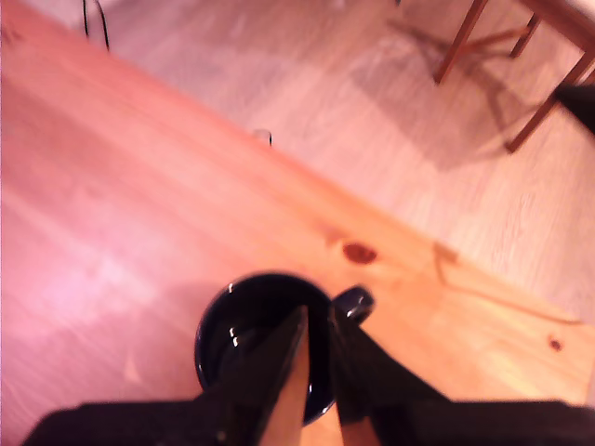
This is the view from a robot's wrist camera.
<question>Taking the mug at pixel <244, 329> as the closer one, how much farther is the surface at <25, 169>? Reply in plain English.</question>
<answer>The surface at <25, 169> is 0.065 m farther back.</answer>
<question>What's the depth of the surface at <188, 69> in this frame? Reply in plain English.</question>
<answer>1.473 m, roughly.</answer>
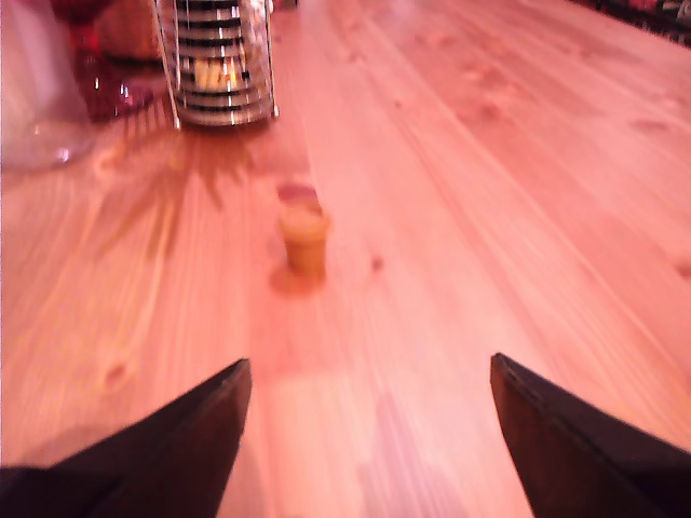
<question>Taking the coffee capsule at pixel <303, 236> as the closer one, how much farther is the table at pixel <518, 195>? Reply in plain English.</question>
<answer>The table at pixel <518, 195> is 0.088 m farther back.</answer>
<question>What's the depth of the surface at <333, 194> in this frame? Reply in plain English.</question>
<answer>0.329 m, roughly.</answer>
